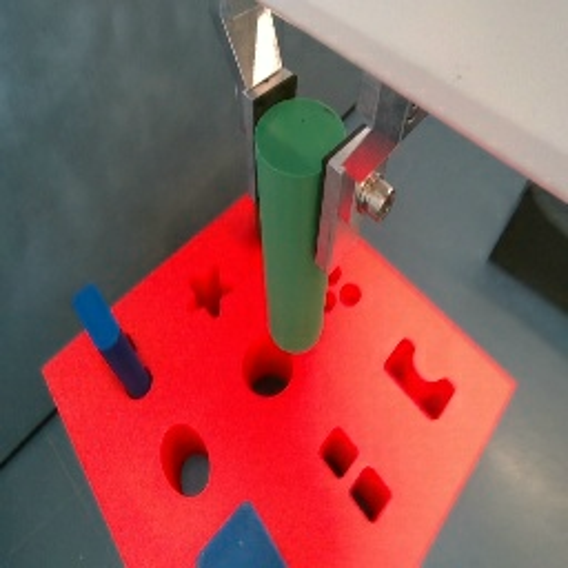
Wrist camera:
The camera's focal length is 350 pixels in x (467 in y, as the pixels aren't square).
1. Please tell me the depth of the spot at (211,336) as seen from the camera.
25.0 cm.
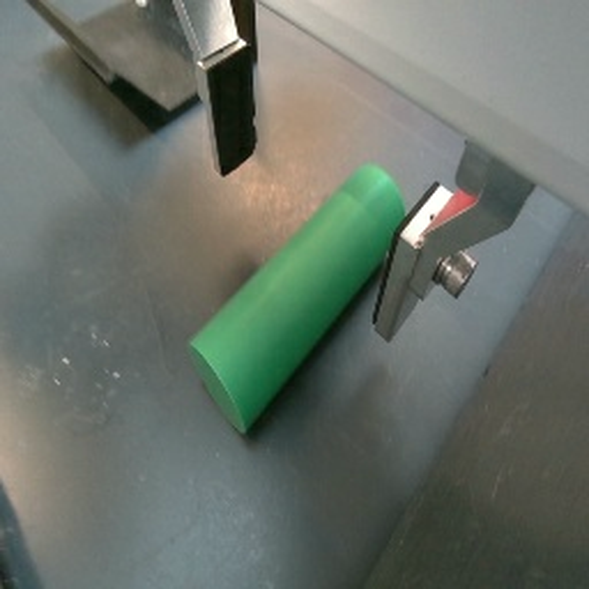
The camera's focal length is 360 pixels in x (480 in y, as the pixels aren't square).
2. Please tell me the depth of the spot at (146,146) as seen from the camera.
21.8 cm.
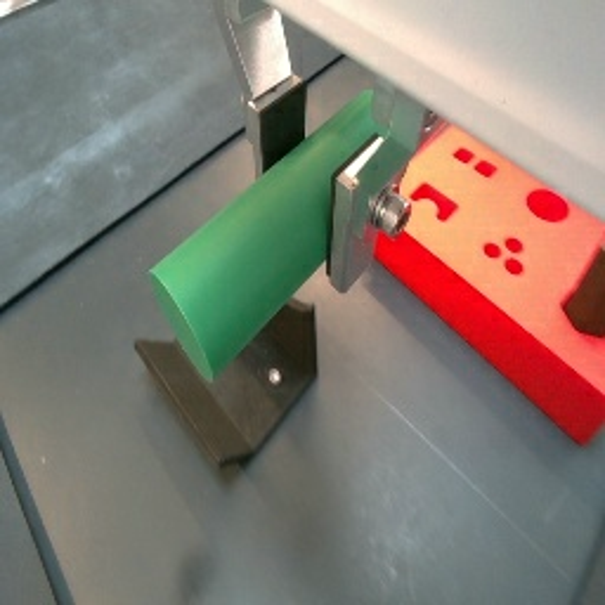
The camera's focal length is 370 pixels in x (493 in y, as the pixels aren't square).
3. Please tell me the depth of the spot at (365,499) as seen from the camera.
27.5 cm.
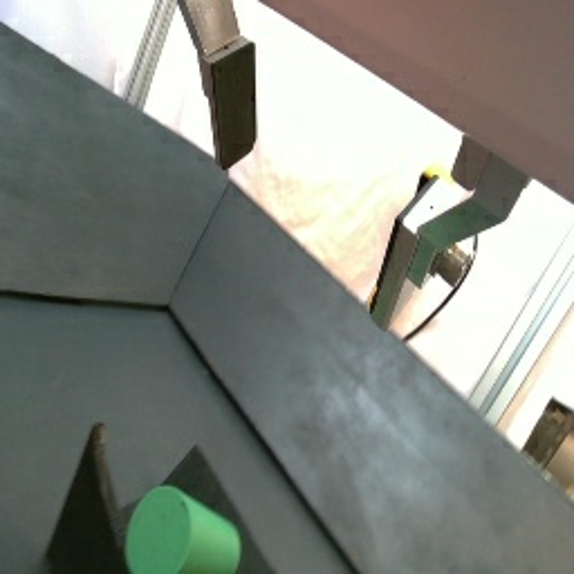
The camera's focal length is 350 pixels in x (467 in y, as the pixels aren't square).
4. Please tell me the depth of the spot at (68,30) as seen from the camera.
81.9 cm.
